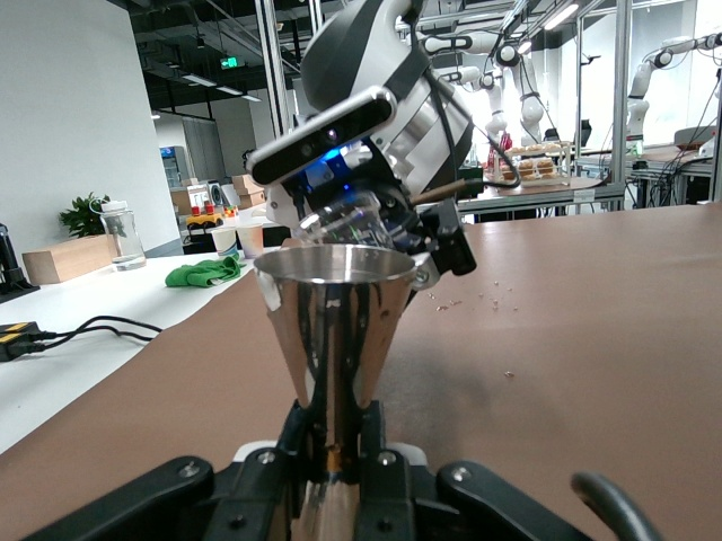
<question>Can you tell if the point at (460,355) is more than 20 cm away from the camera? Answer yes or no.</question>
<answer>yes</answer>
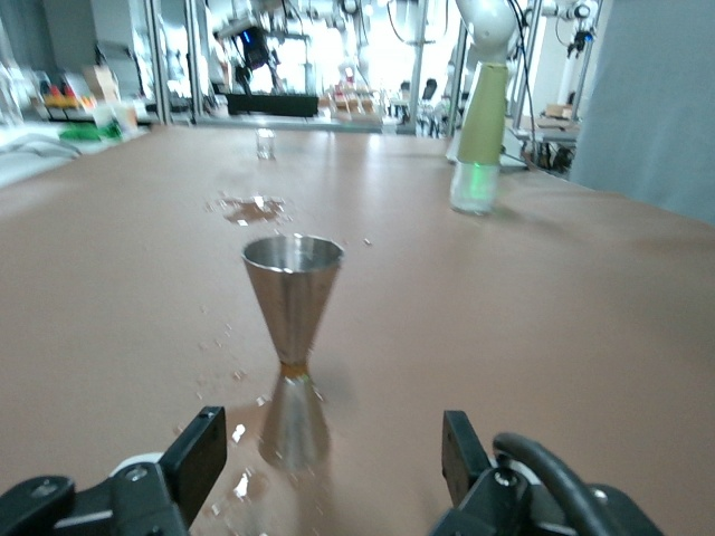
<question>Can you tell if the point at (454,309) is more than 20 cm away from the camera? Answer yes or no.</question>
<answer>yes</answer>
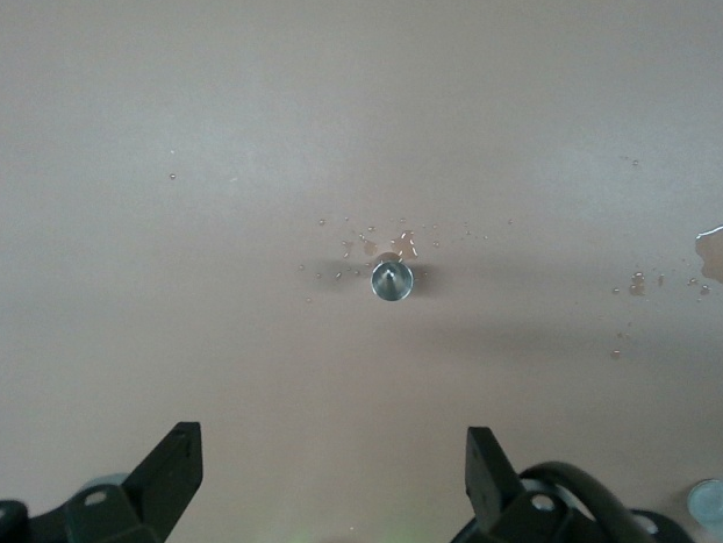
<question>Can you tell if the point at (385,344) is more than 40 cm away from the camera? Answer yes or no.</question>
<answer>yes</answer>
